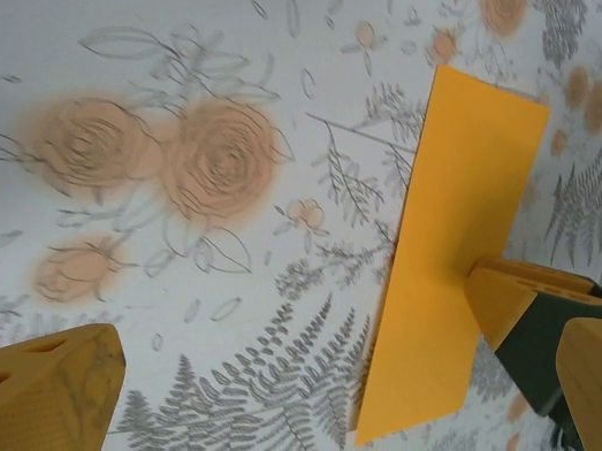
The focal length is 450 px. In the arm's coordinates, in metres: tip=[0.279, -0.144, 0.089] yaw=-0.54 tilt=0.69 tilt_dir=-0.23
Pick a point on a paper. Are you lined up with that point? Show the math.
Paper: pixel (481, 134)
Where the gripper would land if lowered vertically: (192, 232)
Error right in the image ≈ 0.163 m
Error up in the image ≈ 0.016 m
Image right, in the arm's axes = (cos(yaw), sin(yaw)) = (cos(-0.54), sin(-0.54)) = (0.858, -0.514)
Image up, in the arm's axes = (-sin(yaw), cos(yaw)) = (0.514, 0.858)
Move = error right · image right + error up · image up = 0.163 · (0.858, -0.514) + 0.016 · (0.514, 0.858) = (0.148, -0.070) m
Target = tip + move = (0.279, -0.144) + (0.148, -0.070) = (0.427, -0.214) m
Length of the move = √(0.148² + (-0.070)²) = 0.164 m
Lined up (within 0.02 m)? 0.164 ≥ 0.02, so no
